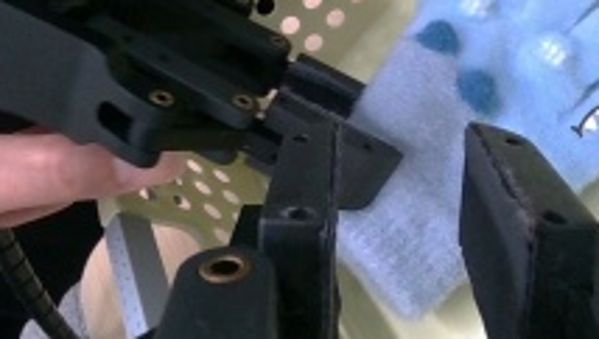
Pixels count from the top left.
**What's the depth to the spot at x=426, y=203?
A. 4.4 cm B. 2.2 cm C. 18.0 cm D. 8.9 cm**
C. 18.0 cm

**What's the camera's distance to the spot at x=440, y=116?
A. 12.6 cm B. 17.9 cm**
B. 17.9 cm

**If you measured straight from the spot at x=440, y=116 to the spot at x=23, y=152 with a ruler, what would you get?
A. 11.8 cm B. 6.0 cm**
A. 11.8 cm

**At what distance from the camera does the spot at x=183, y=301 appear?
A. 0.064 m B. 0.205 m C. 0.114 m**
A. 0.064 m

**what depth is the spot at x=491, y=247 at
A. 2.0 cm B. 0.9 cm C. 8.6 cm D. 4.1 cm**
C. 8.6 cm

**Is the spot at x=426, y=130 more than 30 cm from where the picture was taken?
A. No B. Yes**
A. No

